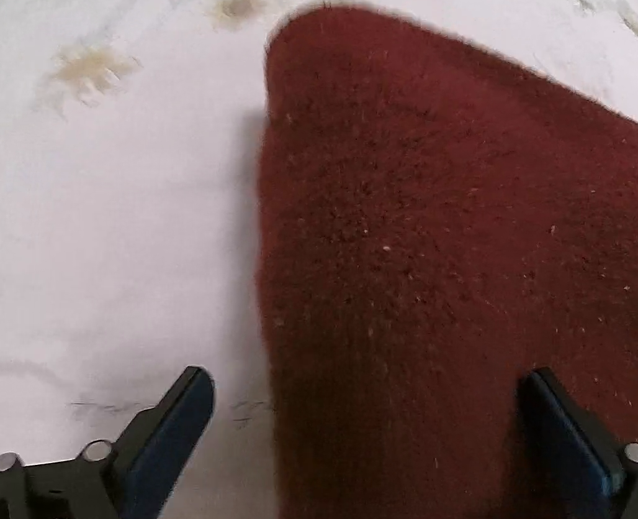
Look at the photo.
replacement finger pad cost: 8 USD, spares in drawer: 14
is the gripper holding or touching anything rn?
The right finger looks to be against the fuzzy fabric, but nothing is clearly gripped.
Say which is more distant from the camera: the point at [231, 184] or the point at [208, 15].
point at [208, 15]
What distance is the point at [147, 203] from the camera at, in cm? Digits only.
18.5
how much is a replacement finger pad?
8 USD
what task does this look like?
Probably picking up or moving a dark red fabric item
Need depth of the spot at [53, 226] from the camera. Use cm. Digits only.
17.6
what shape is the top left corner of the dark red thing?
It's a rounded corner.
